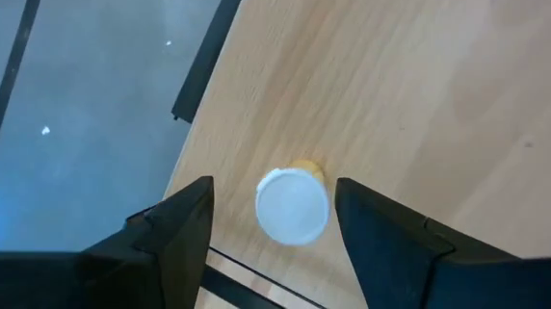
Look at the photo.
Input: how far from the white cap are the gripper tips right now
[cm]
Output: 0.6
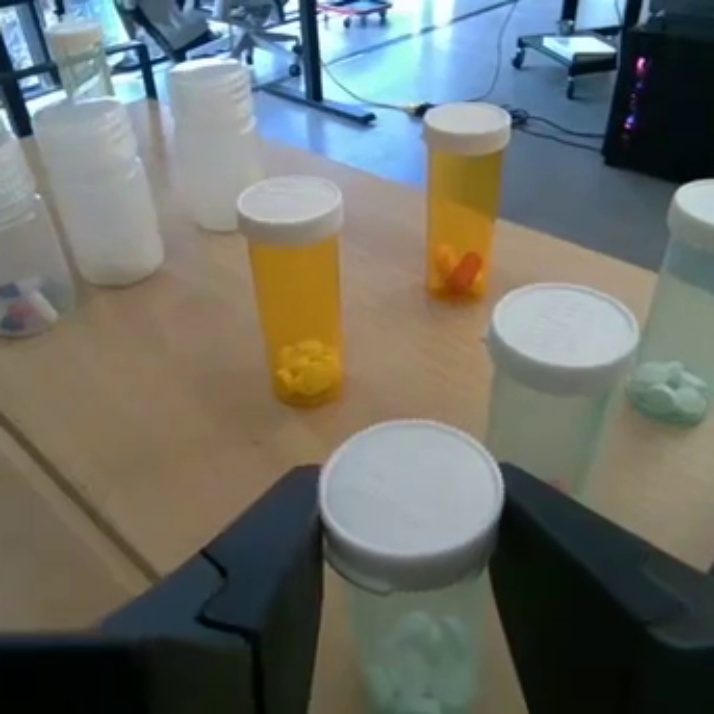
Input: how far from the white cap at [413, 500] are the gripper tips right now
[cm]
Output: 1.8
